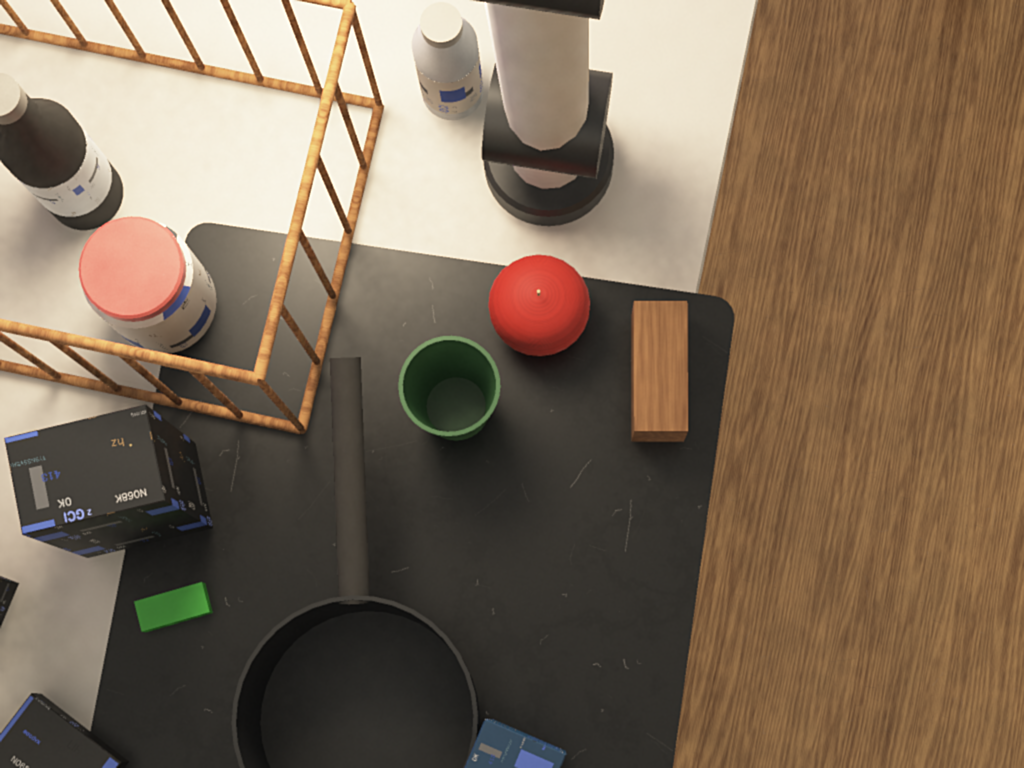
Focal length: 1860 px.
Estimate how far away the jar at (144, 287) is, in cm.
134.8
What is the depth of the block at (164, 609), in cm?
137.6
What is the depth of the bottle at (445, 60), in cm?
134.5
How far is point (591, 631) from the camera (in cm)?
137.9
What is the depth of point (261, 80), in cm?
145.0
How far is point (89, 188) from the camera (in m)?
1.371
